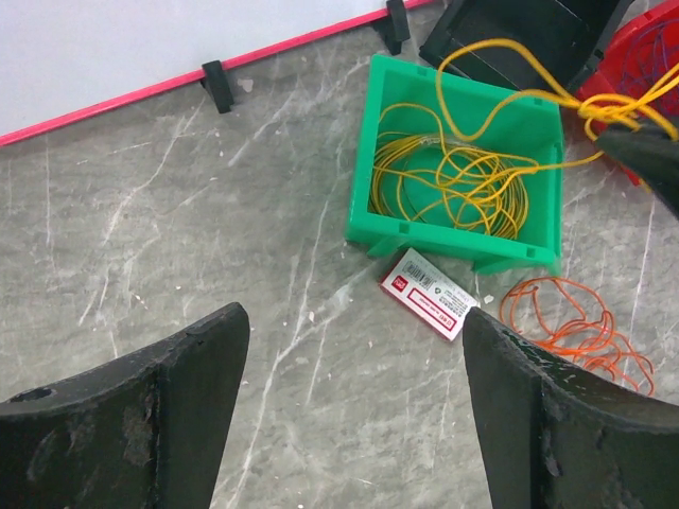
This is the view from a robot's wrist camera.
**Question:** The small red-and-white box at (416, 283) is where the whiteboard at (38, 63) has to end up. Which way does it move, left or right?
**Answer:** right

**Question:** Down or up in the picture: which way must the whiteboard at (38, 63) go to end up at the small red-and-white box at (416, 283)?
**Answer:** down

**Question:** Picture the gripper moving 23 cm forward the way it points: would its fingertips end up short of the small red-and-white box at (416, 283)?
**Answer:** no

